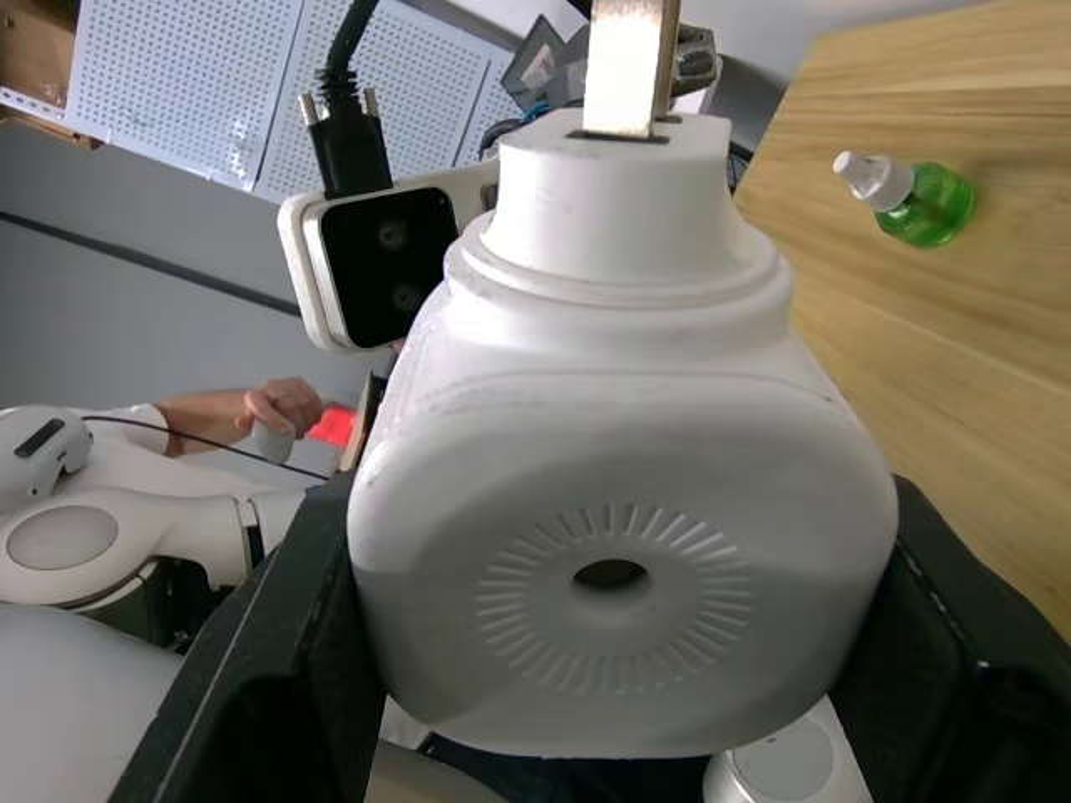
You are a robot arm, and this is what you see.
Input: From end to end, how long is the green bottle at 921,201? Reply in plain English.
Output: I'd put the green bottle at 921,201 at 0.084 metres.
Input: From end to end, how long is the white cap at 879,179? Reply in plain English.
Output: I'd put the white cap at 879,179 at 0.045 metres.
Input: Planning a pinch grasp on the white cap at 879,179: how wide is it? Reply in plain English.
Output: It's about 0.024 metres across.
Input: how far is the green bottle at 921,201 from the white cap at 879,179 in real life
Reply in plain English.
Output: They're about 0.029 metres apart.
